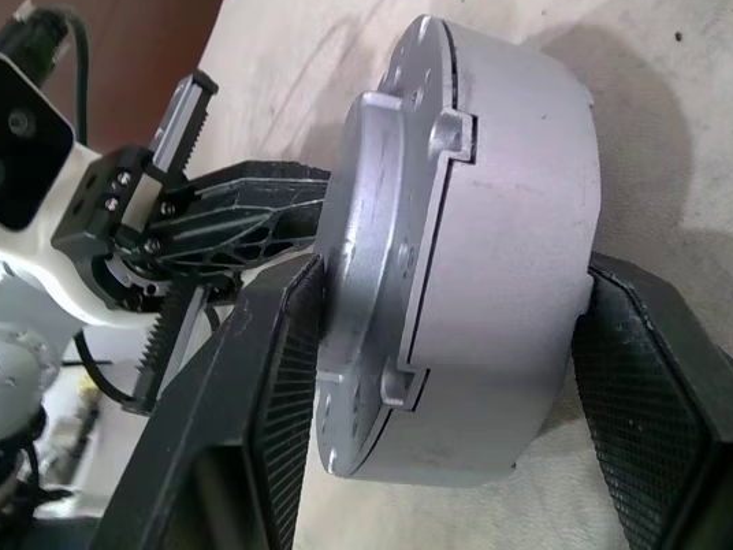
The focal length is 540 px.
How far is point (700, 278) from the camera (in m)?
0.091
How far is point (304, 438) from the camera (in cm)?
7.7
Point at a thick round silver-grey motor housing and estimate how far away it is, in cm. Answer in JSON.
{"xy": [461, 208], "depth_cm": 7.6}
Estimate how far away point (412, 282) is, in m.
0.078
